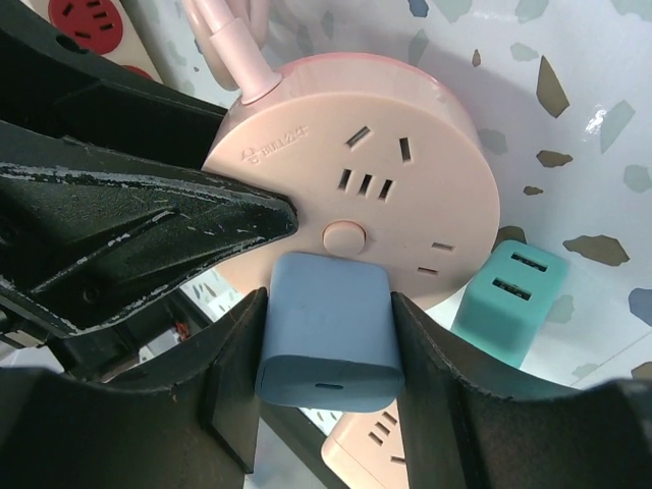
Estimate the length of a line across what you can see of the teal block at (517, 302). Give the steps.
True size ≈ 2.6 cm
Edge pixels: (472, 280), (546, 317)
Apparent size = √((546 − 472)² + (317 − 280)²) = 83 px
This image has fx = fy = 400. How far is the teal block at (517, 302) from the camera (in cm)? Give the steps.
Distance from the camera = focal length × true size ÷ apparent size = 400 × 2.6 ÷ 83 = 12.5 cm
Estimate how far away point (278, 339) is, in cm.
11.2
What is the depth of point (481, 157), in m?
0.113
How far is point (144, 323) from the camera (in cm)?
48.4
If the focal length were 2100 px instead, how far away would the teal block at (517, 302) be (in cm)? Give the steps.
Distance from the camera = focal length × true size ÷ apparent size = 2100 × 2.6 ÷ 83 = 65.8 cm
